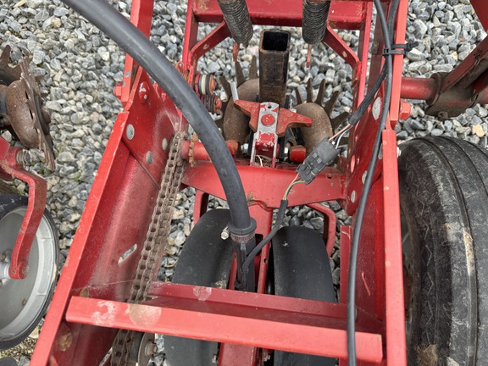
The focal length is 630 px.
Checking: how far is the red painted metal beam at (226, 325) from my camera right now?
65 centimeters.
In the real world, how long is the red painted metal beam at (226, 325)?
33 centimeters.
